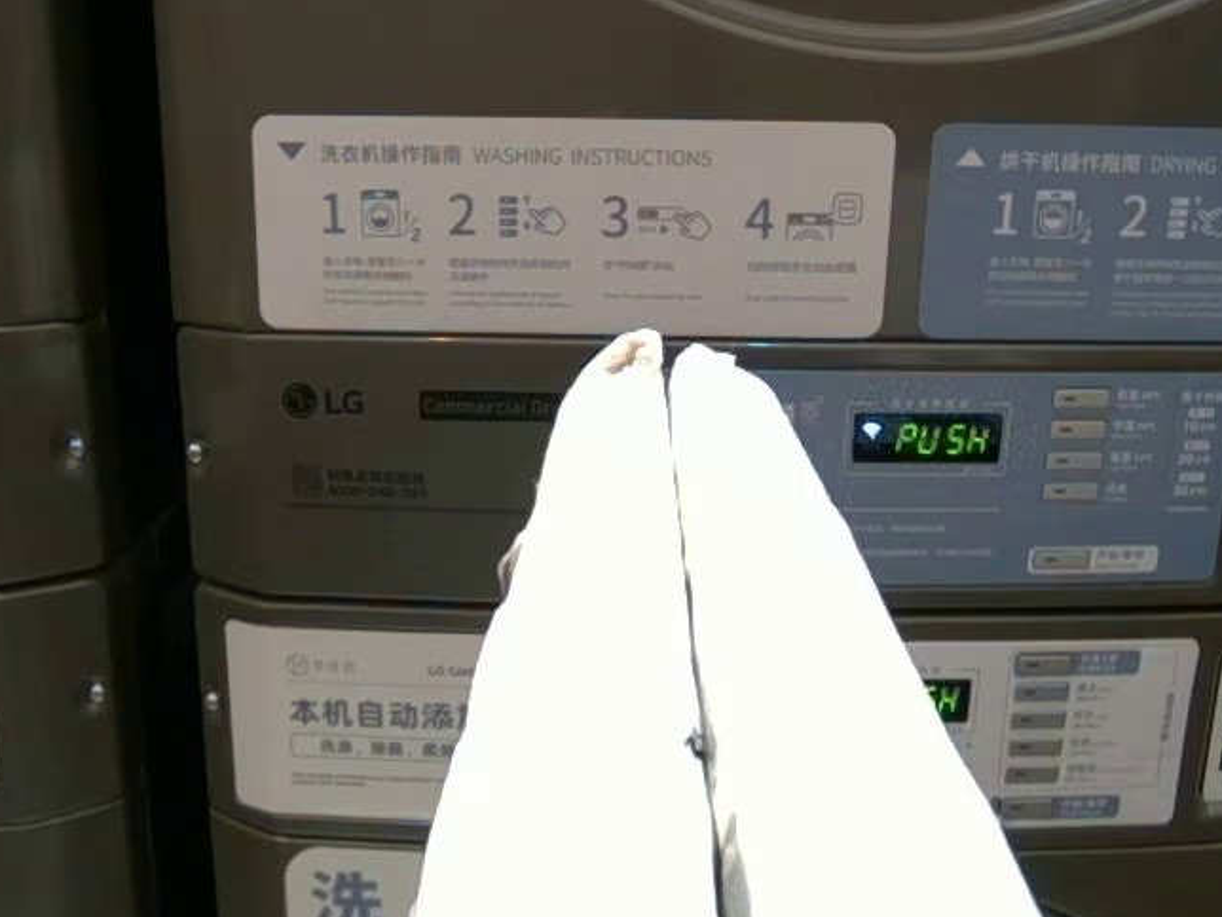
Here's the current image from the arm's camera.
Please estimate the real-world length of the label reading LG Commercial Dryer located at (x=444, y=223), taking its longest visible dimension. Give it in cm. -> 28.6 cm
